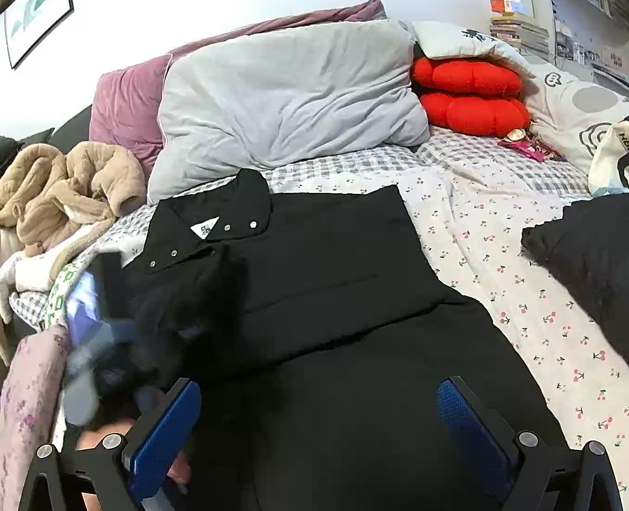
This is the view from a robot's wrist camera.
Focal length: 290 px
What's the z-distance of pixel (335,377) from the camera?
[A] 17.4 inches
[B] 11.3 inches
B

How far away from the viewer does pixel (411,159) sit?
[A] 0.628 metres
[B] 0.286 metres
A

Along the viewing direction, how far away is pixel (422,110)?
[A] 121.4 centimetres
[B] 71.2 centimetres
B

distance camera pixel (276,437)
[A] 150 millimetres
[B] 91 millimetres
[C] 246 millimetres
C

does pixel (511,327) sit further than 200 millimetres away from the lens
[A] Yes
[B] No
A

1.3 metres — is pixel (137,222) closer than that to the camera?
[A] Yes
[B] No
A

